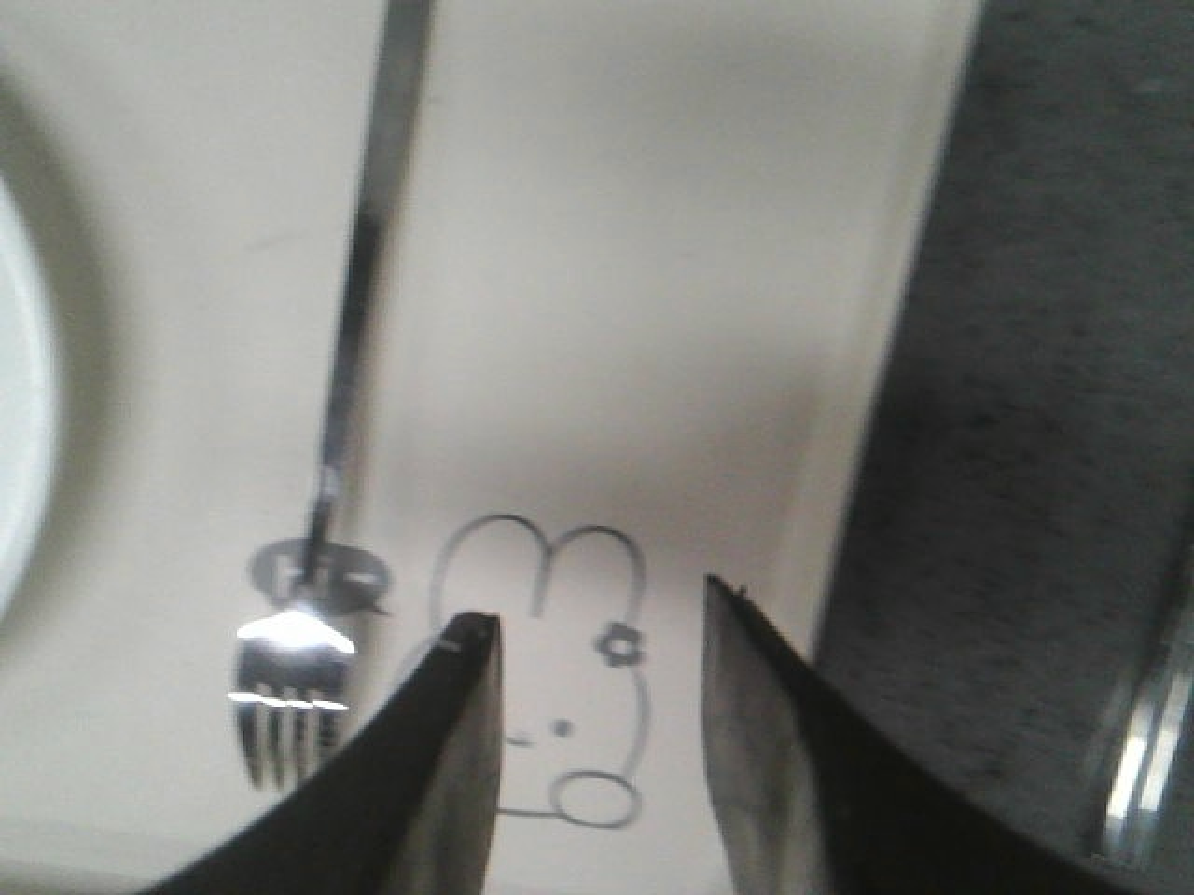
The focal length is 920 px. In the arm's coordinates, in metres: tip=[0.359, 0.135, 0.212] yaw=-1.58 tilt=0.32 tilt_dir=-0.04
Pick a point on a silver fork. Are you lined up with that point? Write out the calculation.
Silver fork: pixel (295, 660)
Going straight down, the gripper lands at: (606, 548)
Error right in the picture ~ -0.072 m
Error up in the picture ~ -0.025 m
Picture right, in the arm's axes = (cos(yaw), sin(yaw)) = (cos(-1.58), sin(-1.58)) = (-0.009, -1.000)
Picture up, in the arm's axes = (-sin(yaw), cos(yaw)) = (1.000, -0.009)
Move = error right * picture right + error up * picture up = -0.072 * (-0.009, -1.000) + (-0.025) * (1.000, -0.009) = (-0.024, 0.072) m
Goal = tip + move = (0.359, 0.135) + (-0.024, 0.072) = (0.335, 0.207) m
Length of the move = sqrt((-0.024)**2 + 0.072**2) = 0.076 m
Lined up (within 0.02 m)? 0.076 >= 0.02, so no
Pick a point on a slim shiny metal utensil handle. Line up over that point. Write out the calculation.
Slim shiny metal utensil handle: pixel (400, 103)
Going straight down, the gripper lands at: (606, 548)
Error right in the picture ~ -0.043 m
Error up in the picture ~ 0.100 m
Picture right, in the arm's axes = (cos(yaw), sin(yaw)) = (cos(-1.58), sin(-1.58)) = (-0.009, -1.000)
Picture up, in the arm's axes = (-sin(yaw), cos(yaw)) = (1.000, -0.009)
Move = error right * picture right + error up * picture up = -0.043 * (-0.009, -1.000) + 0.100 * (1.000, -0.009) = (0.100, 0.042) m
Goal = tip + move = (0.359, 0.135) + (0.100, 0.042) = (0.459, 0.177) m
Length of the move = sqrt(0.100**2 + 0.042**2) = 0.108 m
Lined up to begin with (within 0.02 m)? 0.108 >= 0.02, so no
